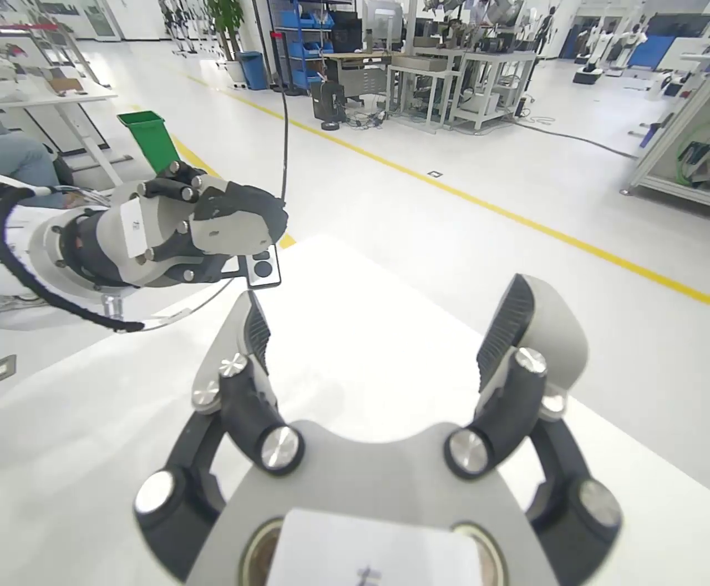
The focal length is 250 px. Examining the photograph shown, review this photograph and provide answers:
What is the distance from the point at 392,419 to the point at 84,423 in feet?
1.372

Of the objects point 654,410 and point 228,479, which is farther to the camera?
point 654,410

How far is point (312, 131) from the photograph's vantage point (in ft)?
10.594

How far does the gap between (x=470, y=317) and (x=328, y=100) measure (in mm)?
3398

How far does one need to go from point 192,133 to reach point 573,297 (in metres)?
4.063

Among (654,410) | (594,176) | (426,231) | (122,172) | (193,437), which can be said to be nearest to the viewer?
(193,437)

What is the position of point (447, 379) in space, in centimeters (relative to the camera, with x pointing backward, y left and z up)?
(-39.6, -11.4, -16.9)

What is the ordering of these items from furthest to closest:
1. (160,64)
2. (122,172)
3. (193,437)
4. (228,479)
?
1. (160,64)
2. (122,172)
3. (228,479)
4. (193,437)

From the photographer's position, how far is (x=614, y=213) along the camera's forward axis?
6.831 ft

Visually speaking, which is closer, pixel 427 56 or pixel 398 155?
pixel 398 155

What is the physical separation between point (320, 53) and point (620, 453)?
512.4cm

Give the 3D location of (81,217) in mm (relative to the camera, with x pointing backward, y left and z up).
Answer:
(-185, 220, 42)

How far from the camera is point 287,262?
57.1cm

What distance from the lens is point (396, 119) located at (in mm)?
3704

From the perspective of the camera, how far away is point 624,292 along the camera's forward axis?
1496mm

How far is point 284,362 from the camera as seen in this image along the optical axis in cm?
40.3

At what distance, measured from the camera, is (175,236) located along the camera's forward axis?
15.2 cm

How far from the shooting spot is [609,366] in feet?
3.882

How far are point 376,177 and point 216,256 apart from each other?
7.921ft

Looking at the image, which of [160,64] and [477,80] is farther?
[160,64]

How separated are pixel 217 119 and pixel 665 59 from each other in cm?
797.0

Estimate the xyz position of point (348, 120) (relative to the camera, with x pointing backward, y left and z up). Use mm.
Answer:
(-3518, 401, 2187)

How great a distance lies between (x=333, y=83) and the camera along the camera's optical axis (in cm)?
325.2
